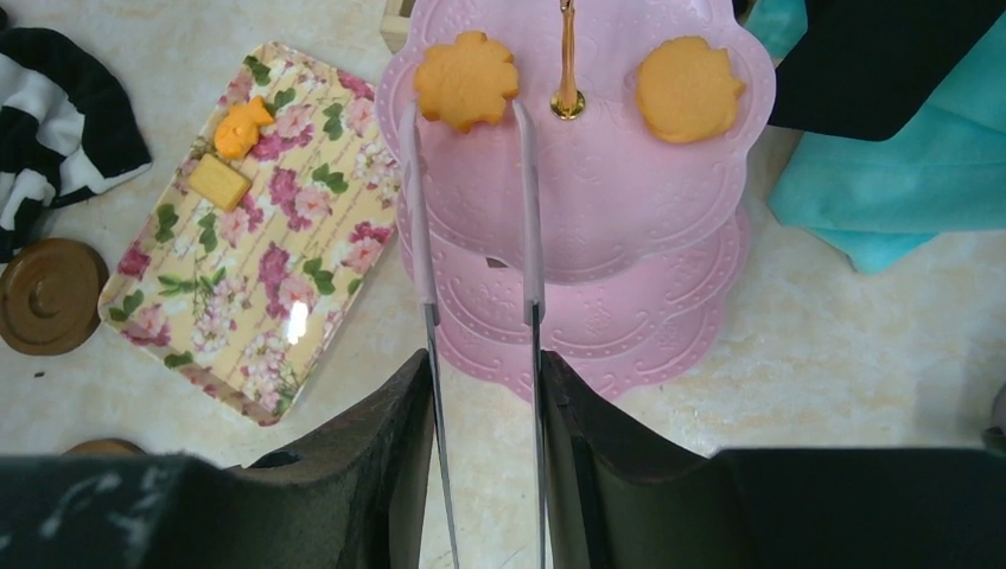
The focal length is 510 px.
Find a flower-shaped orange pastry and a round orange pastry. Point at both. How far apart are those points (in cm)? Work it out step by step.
Flower-shaped orange pastry: at (466, 80), depth ≈ 20.8 cm
Round orange pastry: at (689, 87), depth ≈ 19.4 cm
Gap across the image ≈ 8.6 cm
Depth gap = 20.8 − 19.4 = 1.4 cm
Distance = √(gap across the image² + depth gap²) = √(8.6² + 1.4²) = 8.7 cm
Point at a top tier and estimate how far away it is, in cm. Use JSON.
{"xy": [594, 177], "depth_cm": 20.8}
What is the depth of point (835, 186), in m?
0.345
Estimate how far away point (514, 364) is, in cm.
39.6
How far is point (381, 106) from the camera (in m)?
0.214
